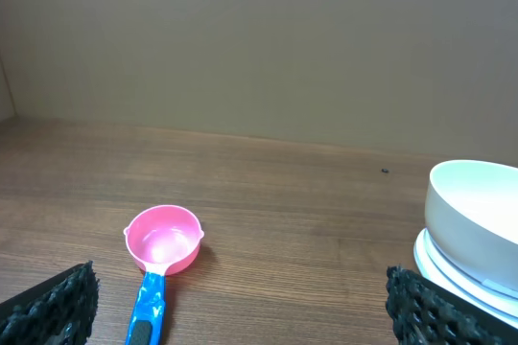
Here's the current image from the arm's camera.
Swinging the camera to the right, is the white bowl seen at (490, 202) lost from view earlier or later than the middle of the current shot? Later.
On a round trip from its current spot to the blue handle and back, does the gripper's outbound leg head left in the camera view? Yes.
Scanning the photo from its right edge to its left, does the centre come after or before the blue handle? Before.
